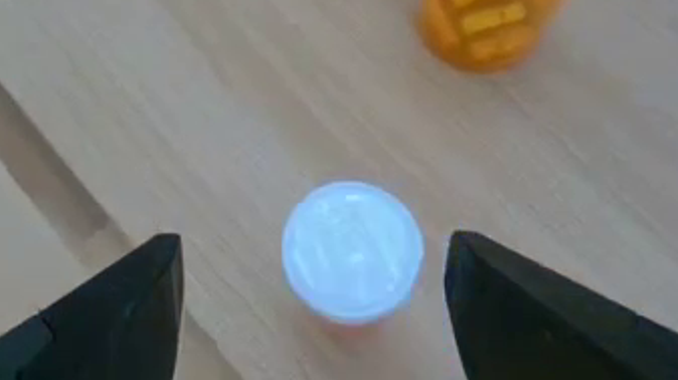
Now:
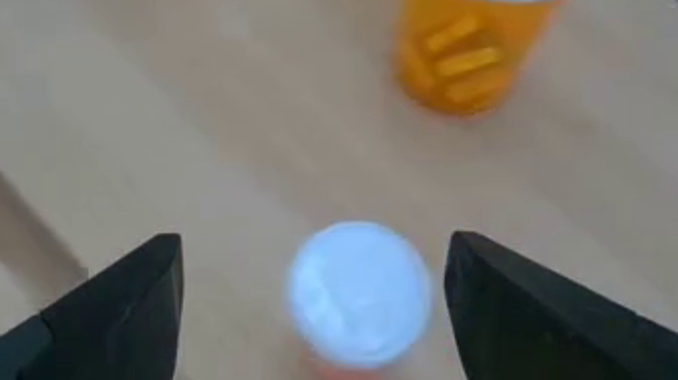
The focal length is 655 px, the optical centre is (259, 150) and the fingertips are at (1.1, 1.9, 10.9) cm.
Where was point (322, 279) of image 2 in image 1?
[318, 238]
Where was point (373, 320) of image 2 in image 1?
[367, 276]
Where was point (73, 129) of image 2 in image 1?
[97, 76]
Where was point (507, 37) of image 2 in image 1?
out of view
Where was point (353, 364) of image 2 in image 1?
[349, 319]
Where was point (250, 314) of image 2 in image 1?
[255, 263]
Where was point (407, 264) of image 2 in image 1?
[400, 220]
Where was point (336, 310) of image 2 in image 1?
[332, 268]
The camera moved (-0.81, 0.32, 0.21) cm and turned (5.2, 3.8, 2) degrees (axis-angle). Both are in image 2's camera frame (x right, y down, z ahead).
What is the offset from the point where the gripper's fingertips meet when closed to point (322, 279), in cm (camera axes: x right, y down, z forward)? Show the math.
In image 1: (318, 238)
Lens distortion: small
With the camera's turn undone = (318, 238) rotated by (-5.2, -3.8, -2) degrees = (279, 298)
Parallax in x = 279 - 322 = -43 px
Pixels from centre = 279 - 259 = 20 px
Depth = (focal length * move right - pixels from centre * move ahead) / parallax = (655 * (-0.81) - 20 * 0.21) / (-43) = (-530.55 - 4.2) / (-43) = -534.75 / (-43) = 12.4 cm
Right of the camera = (x - centre x) * depth / focal length = (322 - 259) * 12.4 / 655 = 1.2 cm
Down from the camera = (y - centre y) * depth / focal length = (279 - 150) * 12.4 / 655 = 2.4 cm
From the fingertips = (right, down, depth) - fingertips = (1.2, 2.4, 12.4) - (1.1, 1.9, 10.9) = (0.1, 0.5, 1.5) cm
If I closed now, would that point be between the fingertips? maybe
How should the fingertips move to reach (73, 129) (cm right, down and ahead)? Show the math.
In image 1: (97, 76)
Lens distortion: small
With the camera's turn undone = (97, 76) rotated by (-5.2, -3.8, -2) degrees = (50, 141)
Parallax in x = 50 - 73 = -23 px
Pixels from centre = 50 - 259 = -209 px
Depth = (focal length * move right - pixels from centre * move ahead) / parallax = (655 * (-0.81) - (-209) * 0.21) / (-23) = (-530.55 - (-43.89)) / (-23) = -486.66 / (-23) = 21.2 cm
Right of the camera = (x - centre x) * depth / focal length = (73 - 259) * 21.2 / 655 = -6.0 cm
Down from the camera = (y - centre y) * depth / focal length = (129 - 150) * 21.2 / 655 = -0.7 cm
From the fingertips = (right, down, depth) - fingertips = (-6.0, -0.7, 21.2) - (1.1, 1.9, 10.9) = (-7.1, -2.6, 10.3) cm
If I closed now, would that point be between the fingertips? no
